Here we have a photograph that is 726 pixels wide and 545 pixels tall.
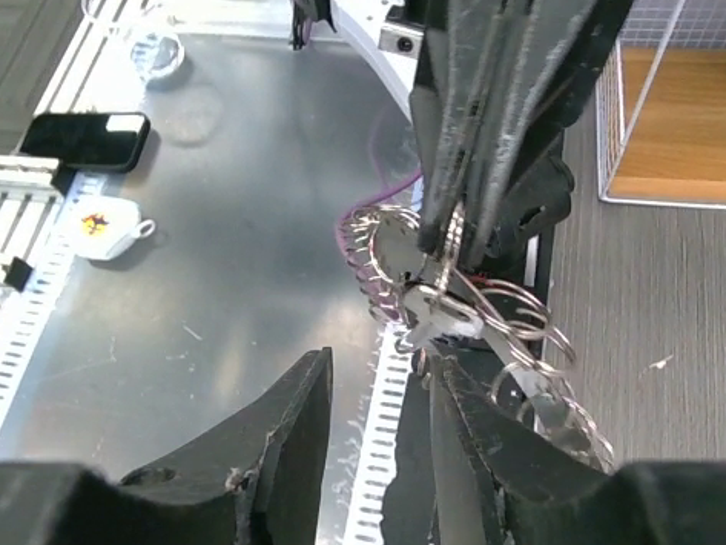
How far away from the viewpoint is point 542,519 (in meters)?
0.044

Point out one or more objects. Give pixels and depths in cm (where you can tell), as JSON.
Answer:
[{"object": "keyring", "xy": [487, 321]}, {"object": "phone", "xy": [80, 138], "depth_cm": 67.3}]

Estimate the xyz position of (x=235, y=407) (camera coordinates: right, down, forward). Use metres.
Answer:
(-0.112, 0.119, 0.531)

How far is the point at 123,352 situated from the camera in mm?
569

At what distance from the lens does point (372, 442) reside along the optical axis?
1.648 feet

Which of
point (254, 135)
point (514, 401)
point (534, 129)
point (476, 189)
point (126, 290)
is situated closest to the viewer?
point (476, 189)

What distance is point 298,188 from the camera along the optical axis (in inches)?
24.61

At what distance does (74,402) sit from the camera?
0.554 m

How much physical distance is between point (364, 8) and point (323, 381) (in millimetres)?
430

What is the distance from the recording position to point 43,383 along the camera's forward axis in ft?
1.861

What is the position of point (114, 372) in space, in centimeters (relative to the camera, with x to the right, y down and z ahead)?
(-23.0, 9.3, 56.2)

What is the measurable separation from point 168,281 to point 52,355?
127 mm

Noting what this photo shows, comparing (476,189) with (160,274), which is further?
(160,274)

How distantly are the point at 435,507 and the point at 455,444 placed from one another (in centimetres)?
41.0

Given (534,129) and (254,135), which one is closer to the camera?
(534,129)

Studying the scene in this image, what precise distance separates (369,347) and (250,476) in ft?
1.537

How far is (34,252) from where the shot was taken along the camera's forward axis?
63.3cm

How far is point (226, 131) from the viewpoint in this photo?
67.0 centimetres
